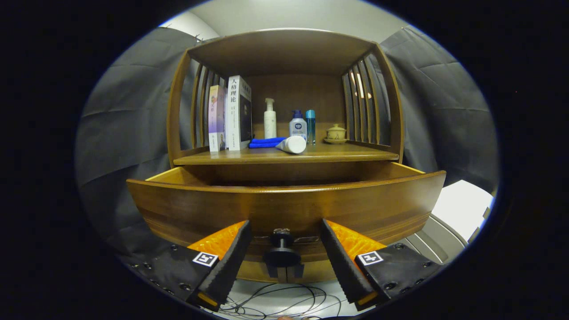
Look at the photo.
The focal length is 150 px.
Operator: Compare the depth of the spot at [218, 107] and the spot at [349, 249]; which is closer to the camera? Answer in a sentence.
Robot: Measured from the camera, the closer of the spot at [218, 107] and the spot at [349, 249] is the spot at [349, 249].
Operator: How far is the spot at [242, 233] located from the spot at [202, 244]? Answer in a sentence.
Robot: The estimated distance from the spot at [202, 244] to the spot at [242, 233] is 1.6 inches.
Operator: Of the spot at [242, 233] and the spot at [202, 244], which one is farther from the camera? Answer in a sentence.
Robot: Of the two, the spot at [202, 244] and the spot at [242, 233], the farther is the spot at [242, 233].
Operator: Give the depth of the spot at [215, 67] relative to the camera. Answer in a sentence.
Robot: In this image, the depth of the spot at [215, 67] is roughly 14.4 inches.
